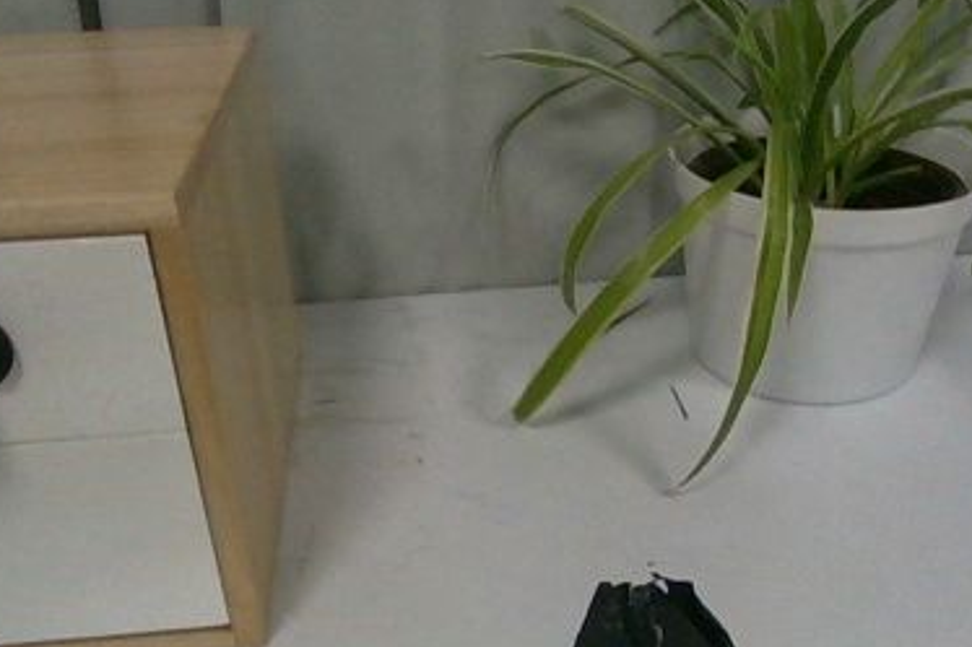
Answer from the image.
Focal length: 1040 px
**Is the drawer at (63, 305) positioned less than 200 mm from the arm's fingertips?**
no

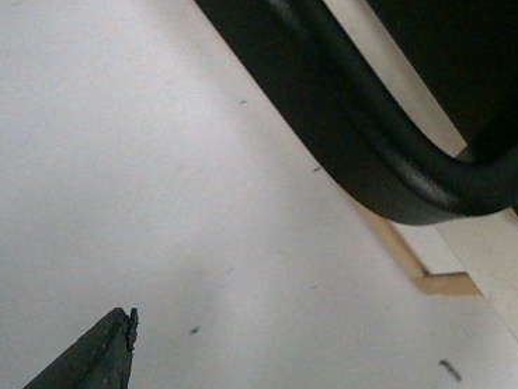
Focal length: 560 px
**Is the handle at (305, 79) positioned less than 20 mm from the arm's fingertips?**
no

